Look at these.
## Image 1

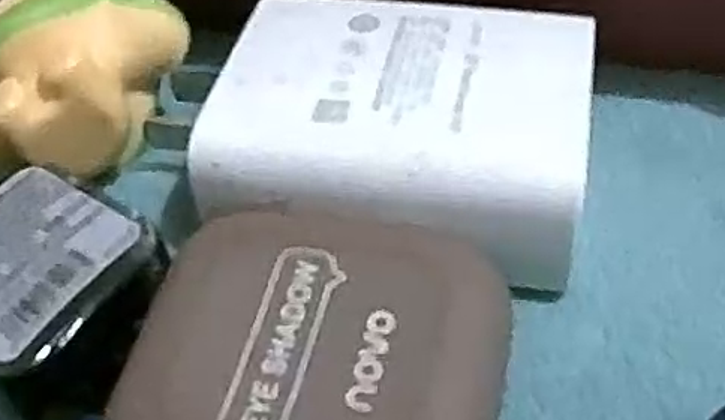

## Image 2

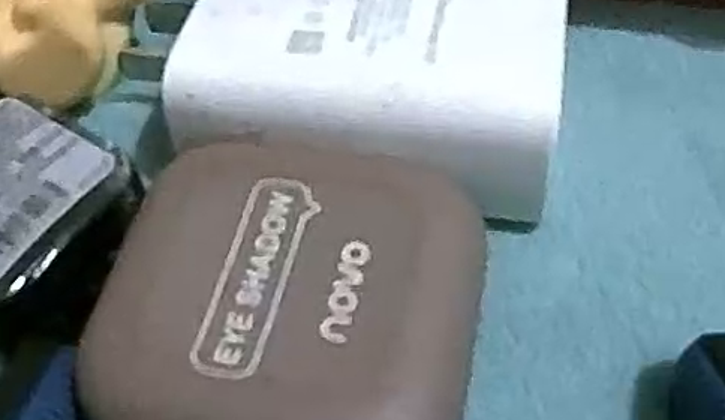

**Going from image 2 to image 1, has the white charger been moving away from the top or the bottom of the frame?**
the top

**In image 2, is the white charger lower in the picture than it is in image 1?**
no

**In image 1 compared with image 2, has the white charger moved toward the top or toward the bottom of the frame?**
toward the bottom

